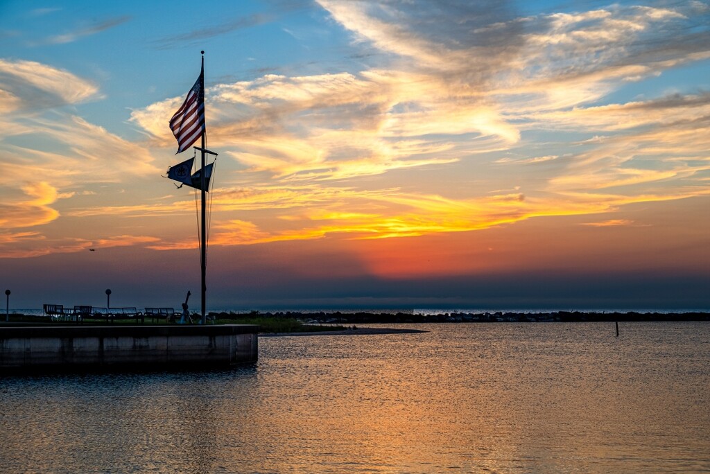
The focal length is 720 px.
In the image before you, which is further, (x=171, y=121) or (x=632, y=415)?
(x=171, y=121)

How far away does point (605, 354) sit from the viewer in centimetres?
6378

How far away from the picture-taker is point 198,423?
81.1 feet

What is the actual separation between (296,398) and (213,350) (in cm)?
1245

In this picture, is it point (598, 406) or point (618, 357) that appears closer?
point (598, 406)

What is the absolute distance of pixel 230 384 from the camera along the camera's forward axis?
120 ft

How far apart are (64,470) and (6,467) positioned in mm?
1574

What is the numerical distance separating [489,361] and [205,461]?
3951cm

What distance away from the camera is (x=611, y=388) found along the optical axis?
36812mm

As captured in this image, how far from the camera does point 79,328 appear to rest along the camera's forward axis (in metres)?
40.7

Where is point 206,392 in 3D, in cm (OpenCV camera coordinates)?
(-684, 720, 3331)

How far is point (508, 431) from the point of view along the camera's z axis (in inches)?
931

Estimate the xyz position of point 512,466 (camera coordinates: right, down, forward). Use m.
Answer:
(3.99, 5.81, 18.22)

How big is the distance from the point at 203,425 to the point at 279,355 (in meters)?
34.5

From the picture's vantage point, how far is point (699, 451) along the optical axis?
67.2 feet

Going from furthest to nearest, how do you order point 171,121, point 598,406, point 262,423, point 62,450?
point 171,121
point 598,406
point 262,423
point 62,450

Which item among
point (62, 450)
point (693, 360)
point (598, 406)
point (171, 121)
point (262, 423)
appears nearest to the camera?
point (62, 450)

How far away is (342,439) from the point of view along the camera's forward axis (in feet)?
72.8

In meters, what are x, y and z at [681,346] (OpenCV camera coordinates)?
(35.06, 11.81, 77.44)

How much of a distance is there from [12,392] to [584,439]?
963 inches

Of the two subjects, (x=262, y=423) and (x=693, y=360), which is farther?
(x=693, y=360)

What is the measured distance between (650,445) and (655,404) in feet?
34.6

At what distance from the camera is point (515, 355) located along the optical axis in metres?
63.0
